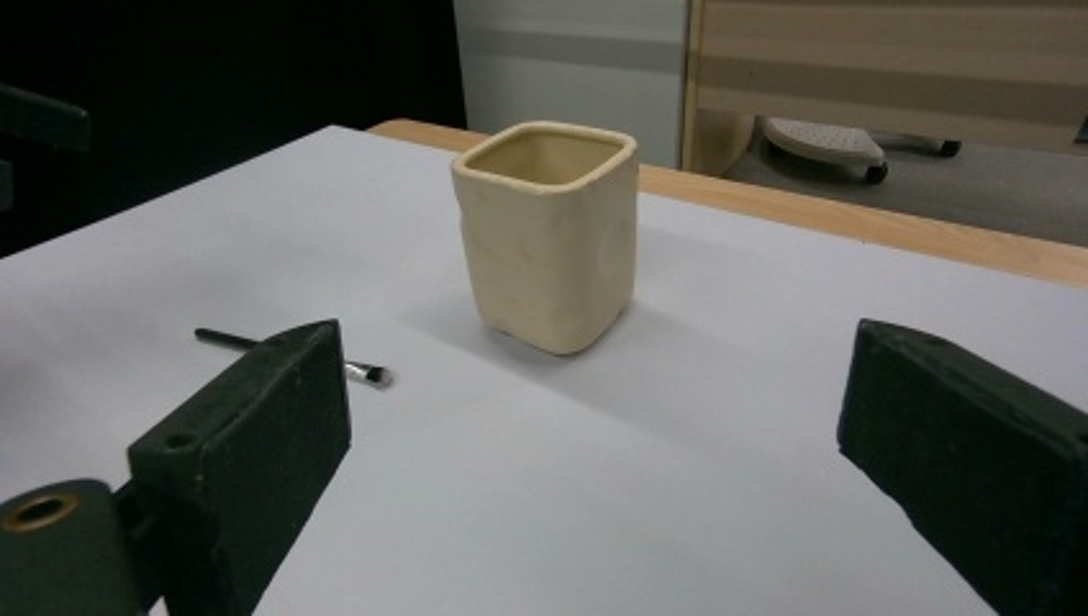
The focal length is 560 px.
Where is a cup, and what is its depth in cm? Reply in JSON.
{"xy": [552, 237], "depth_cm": 26.7}
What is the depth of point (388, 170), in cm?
56.9
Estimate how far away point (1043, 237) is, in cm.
145.1
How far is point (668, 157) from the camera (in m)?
1.609
